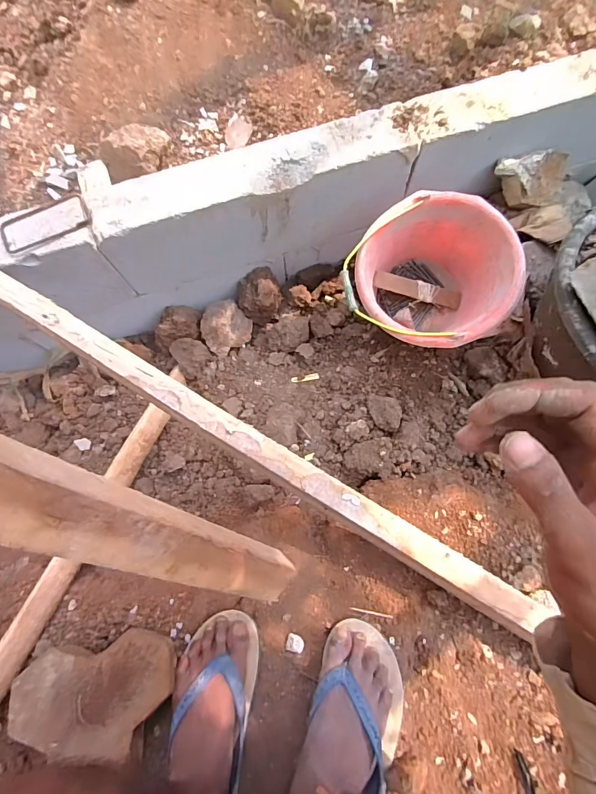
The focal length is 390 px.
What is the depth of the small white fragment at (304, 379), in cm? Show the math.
Opposite edges: (291, 381), (319, 375)
Real size ≈ 6.4 cm
Size in pixels = √((319 − 291)² + (381 − 375)²) = 29 px
Depth = focal length × real size / size in pixels = 390 × 6.4 / 29 = 86.1 cm
